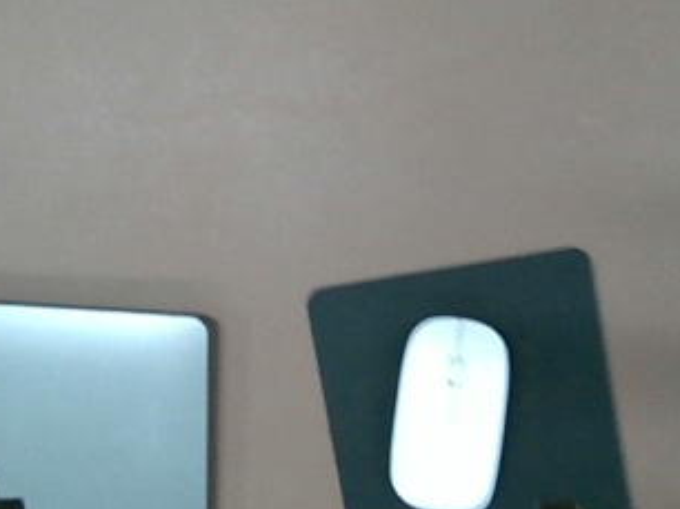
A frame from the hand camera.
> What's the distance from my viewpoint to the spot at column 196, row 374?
Depth: 51.0 centimetres.
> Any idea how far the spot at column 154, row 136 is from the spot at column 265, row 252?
I get 9.6 centimetres.
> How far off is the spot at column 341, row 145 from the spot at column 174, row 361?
Just about 16.1 centimetres.
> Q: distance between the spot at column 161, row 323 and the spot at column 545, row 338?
Somewhere around 22.3 centimetres.
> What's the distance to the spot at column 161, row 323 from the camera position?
Roughly 51.1 centimetres.
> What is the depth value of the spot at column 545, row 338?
I'd say 48.9 centimetres.
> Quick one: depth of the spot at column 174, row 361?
51.2 centimetres, roughly.
